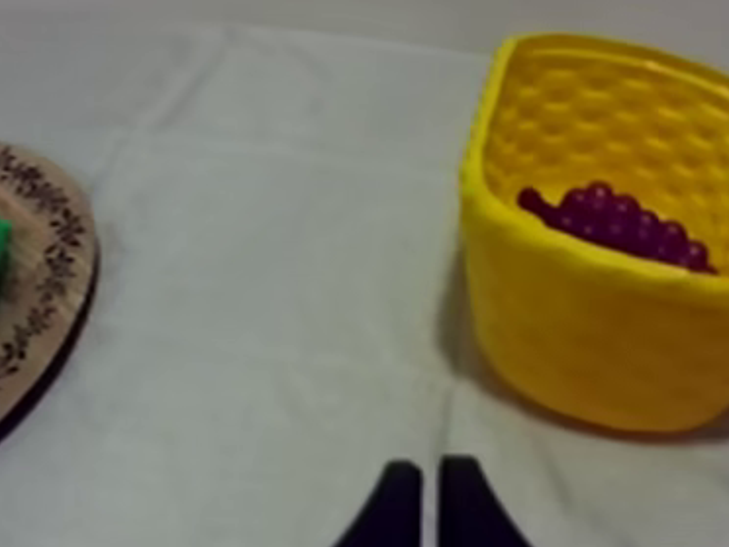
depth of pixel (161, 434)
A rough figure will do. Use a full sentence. The camera sees pixel (161, 434) at a depth of 32 cm.
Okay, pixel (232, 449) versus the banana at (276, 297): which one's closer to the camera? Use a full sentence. I can't answer that: there isn't a banana in the photo.
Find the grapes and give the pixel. (612, 222)
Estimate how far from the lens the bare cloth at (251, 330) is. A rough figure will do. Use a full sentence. The bare cloth at (251, 330) has a depth from the camera of 37 cm.
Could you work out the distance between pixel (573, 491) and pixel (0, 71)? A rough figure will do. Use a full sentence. The estimated distance from pixel (0, 71) to pixel (573, 491) is 55 cm.
